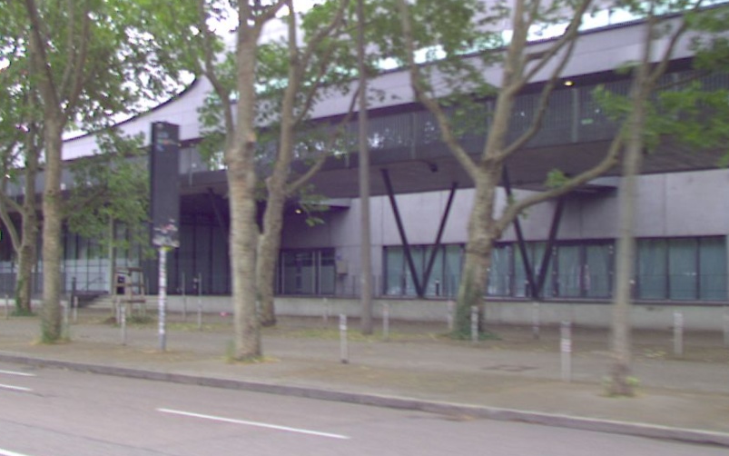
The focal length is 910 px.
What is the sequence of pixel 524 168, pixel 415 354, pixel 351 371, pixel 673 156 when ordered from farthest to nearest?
pixel 524 168, pixel 673 156, pixel 415 354, pixel 351 371

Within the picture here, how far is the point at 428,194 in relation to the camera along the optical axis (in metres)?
45.8

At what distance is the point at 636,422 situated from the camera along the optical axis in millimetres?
10383

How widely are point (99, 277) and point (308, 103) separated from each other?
23.5m

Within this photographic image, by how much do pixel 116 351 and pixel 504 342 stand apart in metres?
8.90

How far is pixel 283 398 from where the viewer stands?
13178mm

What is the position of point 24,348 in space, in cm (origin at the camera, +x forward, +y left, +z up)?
(2065, 793, -272)

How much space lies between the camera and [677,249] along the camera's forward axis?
38.0 m

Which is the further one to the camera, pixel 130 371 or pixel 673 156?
pixel 673 156

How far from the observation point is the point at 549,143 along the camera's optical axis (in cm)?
2794

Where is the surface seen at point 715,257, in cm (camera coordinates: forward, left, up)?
(3702, -1404, -118)

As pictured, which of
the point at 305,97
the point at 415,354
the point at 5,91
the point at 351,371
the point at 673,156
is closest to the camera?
the point at 351,371

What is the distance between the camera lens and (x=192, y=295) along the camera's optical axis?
44.1 metres

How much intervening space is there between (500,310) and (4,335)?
15.0 m

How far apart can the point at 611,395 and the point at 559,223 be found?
73.2 feet

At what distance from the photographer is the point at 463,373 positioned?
49.5ft

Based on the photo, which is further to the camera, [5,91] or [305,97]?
[5,91]

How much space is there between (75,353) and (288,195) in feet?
31.1

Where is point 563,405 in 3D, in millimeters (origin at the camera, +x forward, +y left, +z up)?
(11441, -2488, -2171)

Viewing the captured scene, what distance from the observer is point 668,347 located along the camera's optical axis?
19655 mm

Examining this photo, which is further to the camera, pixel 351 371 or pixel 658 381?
pixel 351 371

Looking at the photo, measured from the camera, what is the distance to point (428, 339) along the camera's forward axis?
22.2 metres

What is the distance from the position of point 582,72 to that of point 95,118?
21403 millimetres
